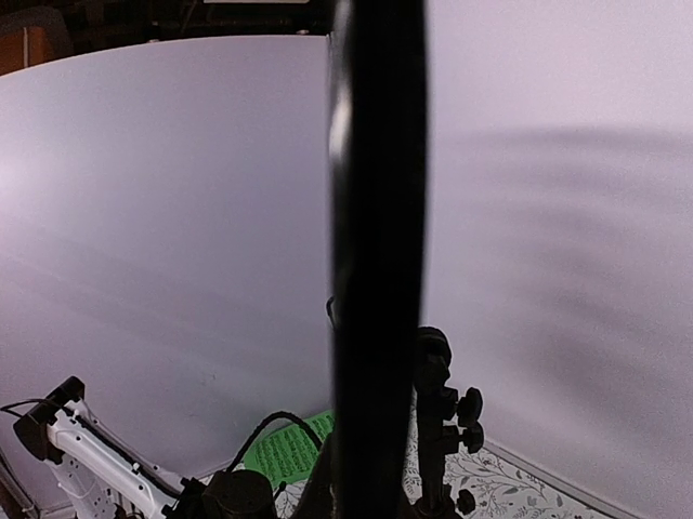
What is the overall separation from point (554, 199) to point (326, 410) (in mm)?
785

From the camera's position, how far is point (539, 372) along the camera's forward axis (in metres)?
0.57

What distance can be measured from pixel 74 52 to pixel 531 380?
12.236ft

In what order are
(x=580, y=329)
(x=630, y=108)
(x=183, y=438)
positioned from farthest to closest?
(x=183, y=438) > (x=580, y=329) > (x=630, y=108)

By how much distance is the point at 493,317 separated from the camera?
64.5 cm

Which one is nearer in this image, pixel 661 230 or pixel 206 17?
pixel 661 230

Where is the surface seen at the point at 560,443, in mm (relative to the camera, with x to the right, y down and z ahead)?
(399, 351, 554)

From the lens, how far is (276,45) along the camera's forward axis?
0.72m

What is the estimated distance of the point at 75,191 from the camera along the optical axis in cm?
55.1

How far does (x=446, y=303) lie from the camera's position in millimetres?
745

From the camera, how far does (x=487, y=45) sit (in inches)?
19.20

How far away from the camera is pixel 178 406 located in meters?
0.73

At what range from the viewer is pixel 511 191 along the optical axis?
21.52 inches

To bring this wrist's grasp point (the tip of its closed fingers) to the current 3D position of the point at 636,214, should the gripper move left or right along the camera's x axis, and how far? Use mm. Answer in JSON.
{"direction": "right", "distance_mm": 377}

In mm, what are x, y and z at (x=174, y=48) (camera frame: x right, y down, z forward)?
(-344, -416, 597)

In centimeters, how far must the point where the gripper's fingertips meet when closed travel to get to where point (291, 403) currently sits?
87.6

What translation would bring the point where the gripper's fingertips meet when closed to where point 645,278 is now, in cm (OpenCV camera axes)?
(40.2, -2.4, 29.3)

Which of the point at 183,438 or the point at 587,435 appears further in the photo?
the point at 183,438

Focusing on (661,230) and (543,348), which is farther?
(543,348)

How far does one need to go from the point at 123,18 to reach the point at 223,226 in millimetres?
3011

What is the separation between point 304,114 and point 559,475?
0.94 metres

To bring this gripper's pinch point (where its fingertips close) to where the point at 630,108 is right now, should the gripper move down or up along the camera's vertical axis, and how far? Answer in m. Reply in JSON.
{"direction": "up", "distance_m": 0.240}

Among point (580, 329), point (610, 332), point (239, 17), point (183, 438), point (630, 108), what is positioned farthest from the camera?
point (239, 17)

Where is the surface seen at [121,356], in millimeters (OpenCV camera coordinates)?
(-467, 204, 646)

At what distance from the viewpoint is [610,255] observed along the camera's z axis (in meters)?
0.43

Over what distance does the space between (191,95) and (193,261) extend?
0.34 meters

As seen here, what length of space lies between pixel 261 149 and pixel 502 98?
0.49 meters
